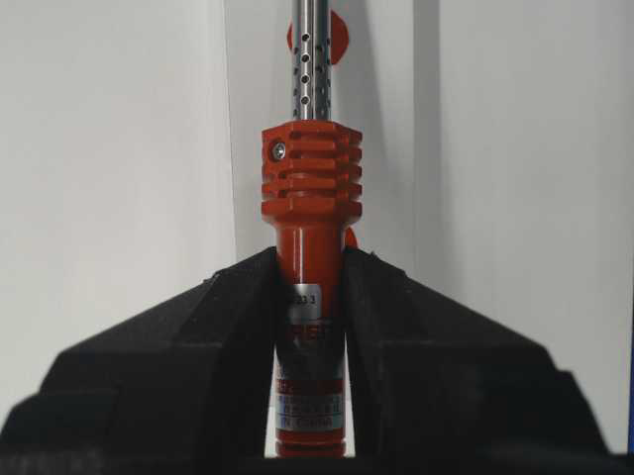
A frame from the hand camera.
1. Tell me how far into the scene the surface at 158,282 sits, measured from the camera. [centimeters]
21.3 centimeters
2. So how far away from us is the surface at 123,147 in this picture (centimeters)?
20.6 centimeters
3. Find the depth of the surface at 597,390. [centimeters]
23.5 centimeters
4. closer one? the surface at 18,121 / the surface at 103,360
the surface at 103,360
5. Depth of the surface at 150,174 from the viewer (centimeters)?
20.7 centimeters
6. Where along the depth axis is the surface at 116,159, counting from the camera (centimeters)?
20.6 centimeters
